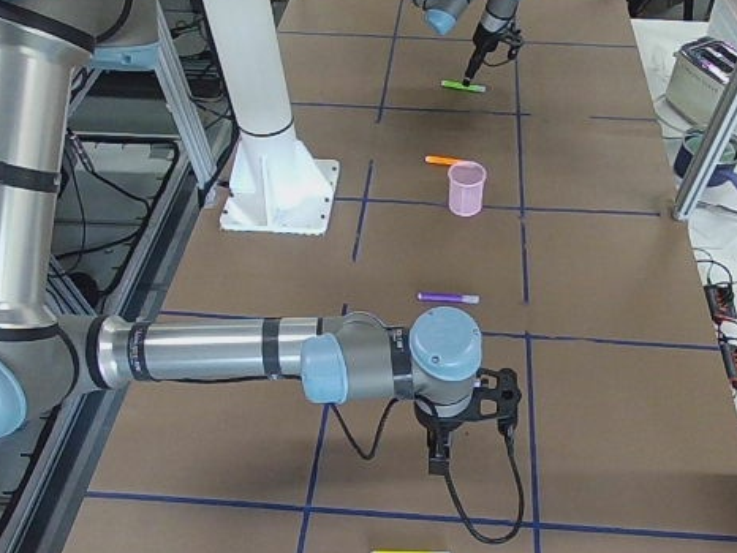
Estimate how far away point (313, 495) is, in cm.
103.8
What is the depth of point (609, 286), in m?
1.324
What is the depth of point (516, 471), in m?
1.069
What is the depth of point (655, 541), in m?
0.994
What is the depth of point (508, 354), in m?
1.217
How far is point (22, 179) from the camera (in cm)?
55.8
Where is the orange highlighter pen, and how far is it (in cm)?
(429, 158), 157.1 cm
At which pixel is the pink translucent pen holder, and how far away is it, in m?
(467, 187), 1.395 m
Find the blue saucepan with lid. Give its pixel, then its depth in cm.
(725, 173), 161.3 cm
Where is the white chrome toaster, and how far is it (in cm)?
(701, 71), 174.5 cm
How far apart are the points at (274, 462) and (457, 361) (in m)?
0.606
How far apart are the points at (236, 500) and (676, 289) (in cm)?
102.3
